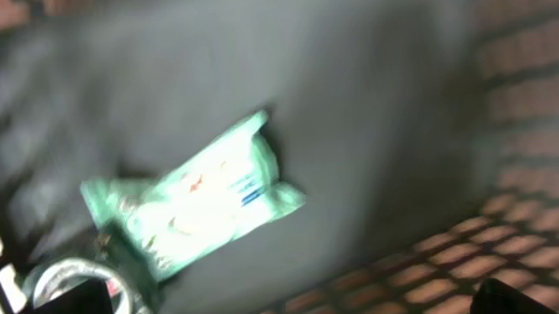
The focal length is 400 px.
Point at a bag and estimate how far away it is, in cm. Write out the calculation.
Location: (179, 214)
Endpoints: (123, 231), (276, 162)
Apparent size = sqrt((276 - 123)**2 + (231 - 162)**2) = 168 px
Physical size ~ 11.3 cm
Depth = focal length * physical size / apparent size = 400 * 11.3 / 168 = 26.9 cm
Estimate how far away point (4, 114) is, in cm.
25.4
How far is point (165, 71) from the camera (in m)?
0.276
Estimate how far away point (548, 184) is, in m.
0.287
